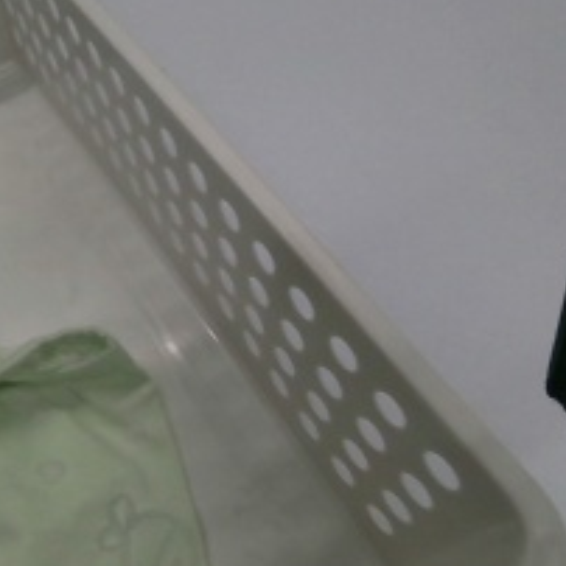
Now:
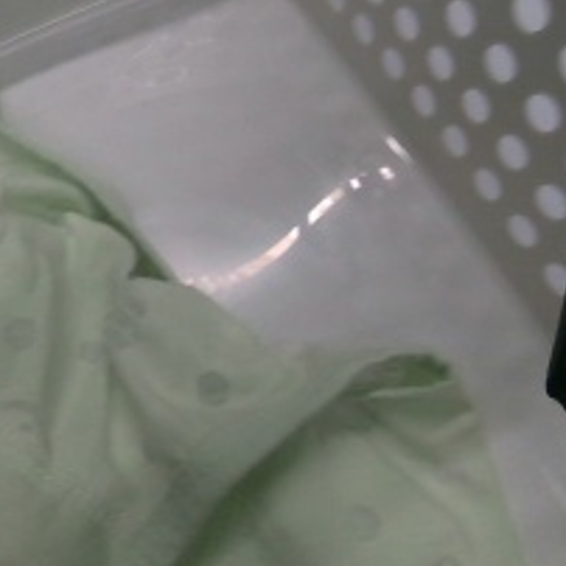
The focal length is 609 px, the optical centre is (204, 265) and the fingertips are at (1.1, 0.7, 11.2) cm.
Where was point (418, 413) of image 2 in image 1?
[109, 388]
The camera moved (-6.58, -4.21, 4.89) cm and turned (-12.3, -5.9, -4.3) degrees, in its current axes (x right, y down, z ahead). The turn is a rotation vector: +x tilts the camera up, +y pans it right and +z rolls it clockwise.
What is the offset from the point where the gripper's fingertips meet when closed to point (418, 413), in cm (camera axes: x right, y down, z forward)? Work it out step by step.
Match in image 1: (109, 388)
Lens distortion: small
Without the rotation = (109, 388) rotated by (12.3, 5.9, 4.3) degrees = (170, 250)
Parallax in x = 170 - 418 = -248 px
Pixels from centre = 170 - 204 = -34 px
Depth = (focal length * move right - pixels from centre * move ahead) / parallax = (609 * (-6.58) - (-34) * 4.89) / (-248) = (-4007.22 - (-166.26)) / (-248) = -3840.96 / (-248) = 15.5 cm
Right of the camera = (x - centre x) * depth / focal length = (418 - 204) * 15.5 / 609 = 5.4 cm
Down from the camera = (y - centre y) * depth / focal length = (413 - 265) * 15.5 / 609 = 3.8 cm
Offset = (right, down, depth) - fingertips = (5.4, 3.8, 15.5) - (1.1, 0.7, 11.2) = (4.3, 3.1, 4.3) cm
Would the fingertips close on that exact spot? no
